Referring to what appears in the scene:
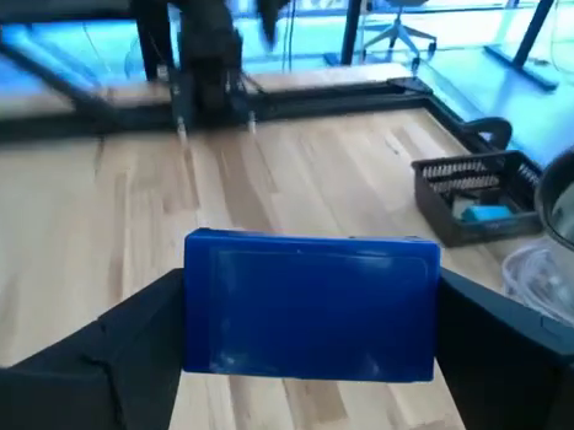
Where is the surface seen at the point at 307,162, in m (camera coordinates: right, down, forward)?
(0.029, -0.074, 0.566)

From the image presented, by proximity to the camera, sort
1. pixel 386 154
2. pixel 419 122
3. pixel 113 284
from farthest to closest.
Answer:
pixel 419 122, pixel 386 154, pixel 113 284

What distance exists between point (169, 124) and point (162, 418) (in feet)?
1.879

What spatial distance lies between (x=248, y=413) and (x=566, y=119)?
2.729m

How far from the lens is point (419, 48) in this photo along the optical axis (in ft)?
10.445

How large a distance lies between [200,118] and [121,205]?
0.203 metres

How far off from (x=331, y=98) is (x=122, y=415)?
2.200 feet

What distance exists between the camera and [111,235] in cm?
44.6

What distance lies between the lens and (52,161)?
541 mm

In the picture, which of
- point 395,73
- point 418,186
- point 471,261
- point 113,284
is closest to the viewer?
point 113,284

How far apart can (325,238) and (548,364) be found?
4.7 cm

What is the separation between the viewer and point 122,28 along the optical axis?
1013 mm

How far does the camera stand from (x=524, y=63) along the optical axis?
2.921m

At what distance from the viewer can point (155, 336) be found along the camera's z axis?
78mm

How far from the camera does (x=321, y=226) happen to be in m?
0.473

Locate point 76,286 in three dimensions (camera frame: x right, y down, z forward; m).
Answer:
(-0.212, 0.072, 0.392)

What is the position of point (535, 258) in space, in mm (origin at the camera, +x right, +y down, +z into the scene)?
(249, 44, 403)

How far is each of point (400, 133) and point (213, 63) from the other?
1.007ft

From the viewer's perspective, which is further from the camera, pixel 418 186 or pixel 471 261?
pixel 418 186

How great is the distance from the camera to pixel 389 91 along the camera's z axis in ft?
2.375

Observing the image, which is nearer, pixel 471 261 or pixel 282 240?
pixel 282 240

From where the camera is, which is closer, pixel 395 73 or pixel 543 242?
pixel 543 242

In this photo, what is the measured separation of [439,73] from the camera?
2803mm
